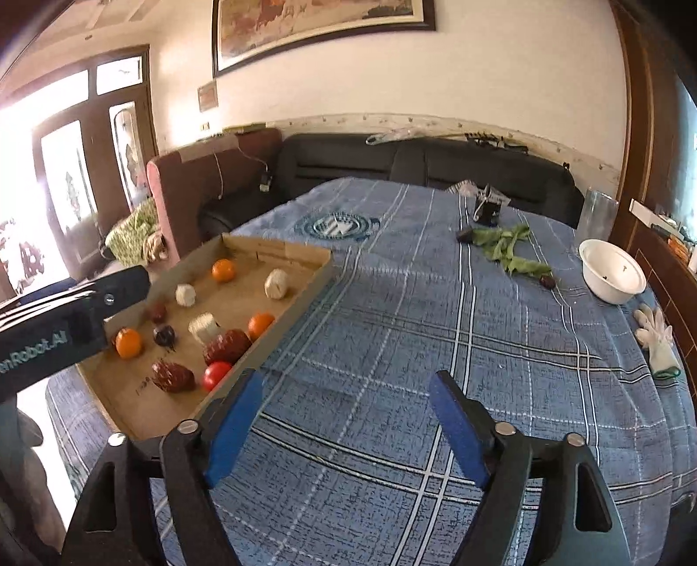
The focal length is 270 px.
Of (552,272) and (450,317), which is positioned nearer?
(450,317)

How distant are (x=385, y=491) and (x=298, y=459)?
6.7 centimetres

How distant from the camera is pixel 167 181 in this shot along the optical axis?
1141 mm

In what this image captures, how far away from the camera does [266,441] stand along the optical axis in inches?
6.82

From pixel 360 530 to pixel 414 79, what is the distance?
5.829ft

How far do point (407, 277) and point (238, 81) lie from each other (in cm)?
236.6

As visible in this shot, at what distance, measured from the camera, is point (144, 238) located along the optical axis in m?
1.522

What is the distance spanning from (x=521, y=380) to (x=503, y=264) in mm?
212

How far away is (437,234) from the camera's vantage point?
458mm

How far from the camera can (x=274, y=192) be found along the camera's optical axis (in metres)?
1.608

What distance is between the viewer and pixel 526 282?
0.334 meters

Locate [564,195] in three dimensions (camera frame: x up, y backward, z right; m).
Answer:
(0.448, -0.944, 1.046)

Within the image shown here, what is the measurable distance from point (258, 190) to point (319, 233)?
1.306 meters

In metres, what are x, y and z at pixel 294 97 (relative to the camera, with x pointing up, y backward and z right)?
(1.345, -1.575, -0.378)

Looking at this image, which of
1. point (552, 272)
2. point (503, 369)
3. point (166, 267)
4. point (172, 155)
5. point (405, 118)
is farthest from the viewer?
point (166, 267)

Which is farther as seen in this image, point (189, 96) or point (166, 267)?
point (189, 96)

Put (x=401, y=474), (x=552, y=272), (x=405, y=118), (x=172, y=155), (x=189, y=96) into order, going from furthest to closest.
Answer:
(x=189, y=96) > (x=405, y=118) > (x=172, y=155) > (x=552, y=272) > (x=401, y=474)

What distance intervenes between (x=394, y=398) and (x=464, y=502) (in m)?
0.105

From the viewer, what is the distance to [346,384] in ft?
0.721

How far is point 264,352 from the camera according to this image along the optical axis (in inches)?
9.06

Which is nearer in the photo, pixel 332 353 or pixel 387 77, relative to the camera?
pixel 332 353

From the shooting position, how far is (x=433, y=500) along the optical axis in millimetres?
132

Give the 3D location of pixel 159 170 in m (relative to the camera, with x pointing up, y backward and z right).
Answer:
(0.617, -1.075, -0.989)
